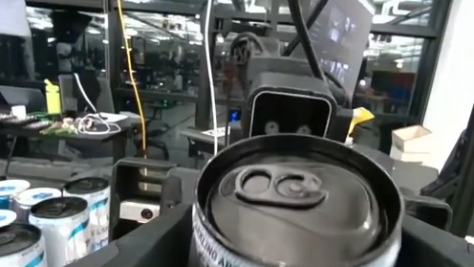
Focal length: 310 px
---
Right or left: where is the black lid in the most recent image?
left

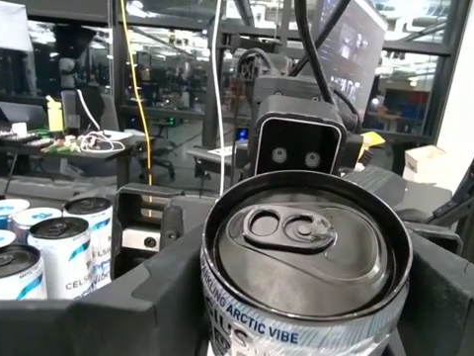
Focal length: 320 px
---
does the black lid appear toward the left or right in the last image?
left

